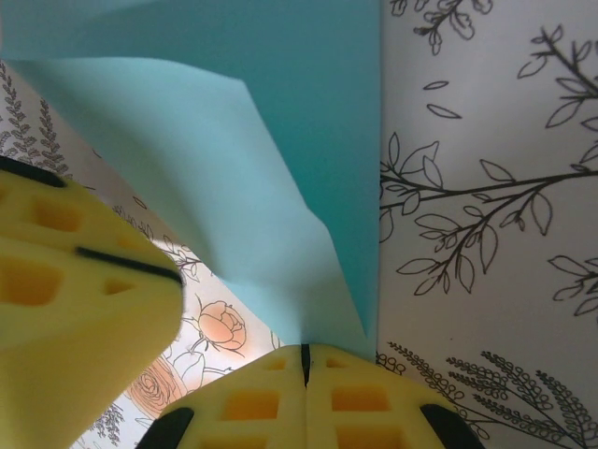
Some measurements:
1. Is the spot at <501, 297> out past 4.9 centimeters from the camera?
Yes.
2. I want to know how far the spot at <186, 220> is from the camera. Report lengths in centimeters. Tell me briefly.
I'd say 9.6 centimeters.
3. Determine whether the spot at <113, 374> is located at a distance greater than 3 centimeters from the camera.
Yes.
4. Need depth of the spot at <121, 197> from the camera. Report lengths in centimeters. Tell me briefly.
It's roughly 11.1 centimeters from the lens.
